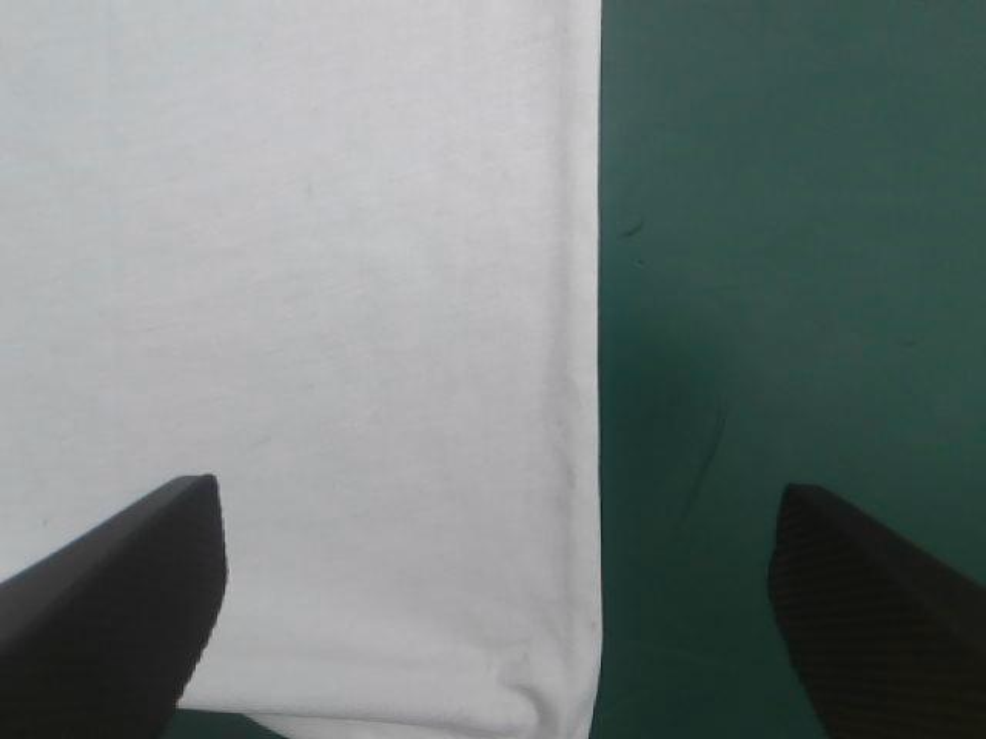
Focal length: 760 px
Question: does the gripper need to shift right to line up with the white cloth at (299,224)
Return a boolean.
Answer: False

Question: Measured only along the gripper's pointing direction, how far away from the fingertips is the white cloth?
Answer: 143 millimeters

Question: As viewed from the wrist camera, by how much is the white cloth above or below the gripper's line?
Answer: 19 millimeters up

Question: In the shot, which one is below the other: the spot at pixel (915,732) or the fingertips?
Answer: The spot at pixel (915,732)

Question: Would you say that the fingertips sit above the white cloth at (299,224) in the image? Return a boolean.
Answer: False

